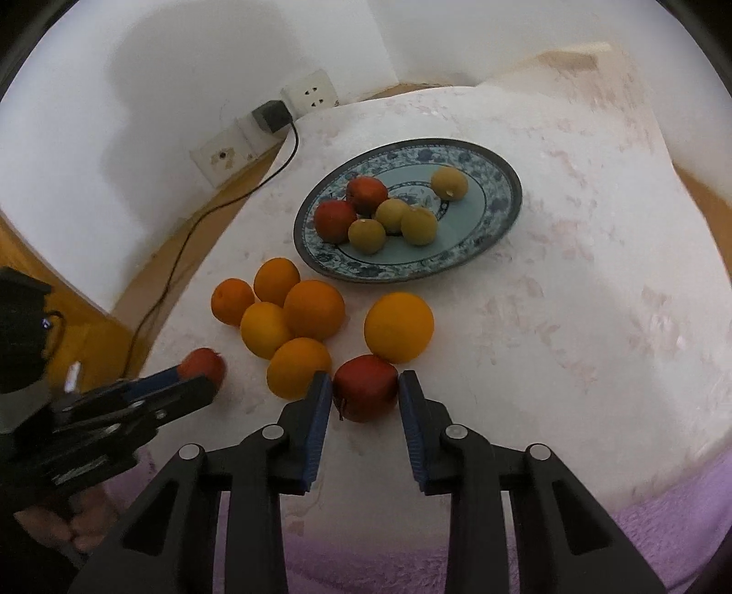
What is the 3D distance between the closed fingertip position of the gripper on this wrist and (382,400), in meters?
0.014

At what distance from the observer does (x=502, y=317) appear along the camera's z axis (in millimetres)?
141

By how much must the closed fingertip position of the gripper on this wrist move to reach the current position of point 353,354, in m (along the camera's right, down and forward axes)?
(-0.008, -0.009, 0.031)

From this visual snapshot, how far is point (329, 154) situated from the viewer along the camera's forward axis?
320 mm

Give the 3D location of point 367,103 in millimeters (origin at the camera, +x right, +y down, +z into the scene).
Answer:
(3, -306, 345)

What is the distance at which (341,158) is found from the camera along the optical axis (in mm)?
305

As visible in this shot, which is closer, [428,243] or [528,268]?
[528,268]

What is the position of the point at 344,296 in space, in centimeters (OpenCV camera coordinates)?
(-1.4, -0.6, 18.4)

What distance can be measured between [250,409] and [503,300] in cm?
16.8

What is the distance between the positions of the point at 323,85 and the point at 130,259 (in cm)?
46.5

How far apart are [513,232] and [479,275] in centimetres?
4.4

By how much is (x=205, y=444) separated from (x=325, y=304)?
0.135m

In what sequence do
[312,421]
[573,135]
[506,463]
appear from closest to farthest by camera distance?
1. [506,463]
2. [312,421]
3. [573,135]

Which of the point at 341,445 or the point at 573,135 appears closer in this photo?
the point at 341,445

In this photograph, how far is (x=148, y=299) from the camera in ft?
1.027

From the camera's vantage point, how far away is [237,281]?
197 mm

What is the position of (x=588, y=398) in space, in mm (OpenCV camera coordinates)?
(109, 45, 100)

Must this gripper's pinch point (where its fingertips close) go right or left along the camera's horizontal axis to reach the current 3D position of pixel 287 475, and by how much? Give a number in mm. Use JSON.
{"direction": "left", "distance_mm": 22}

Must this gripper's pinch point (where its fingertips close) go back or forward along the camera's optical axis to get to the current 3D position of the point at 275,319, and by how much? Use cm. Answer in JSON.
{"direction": "forward", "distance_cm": 3.2}

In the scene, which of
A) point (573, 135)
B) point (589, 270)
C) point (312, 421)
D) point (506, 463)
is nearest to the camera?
point (506, 463)

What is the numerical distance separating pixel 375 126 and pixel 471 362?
325 mm

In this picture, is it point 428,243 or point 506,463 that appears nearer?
point 506,463

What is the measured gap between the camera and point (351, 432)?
0.136 metres

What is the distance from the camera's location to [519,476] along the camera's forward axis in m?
0.061

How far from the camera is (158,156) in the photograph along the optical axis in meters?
0.310

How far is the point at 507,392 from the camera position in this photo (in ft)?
0.393

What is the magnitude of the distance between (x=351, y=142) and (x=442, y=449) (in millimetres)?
352
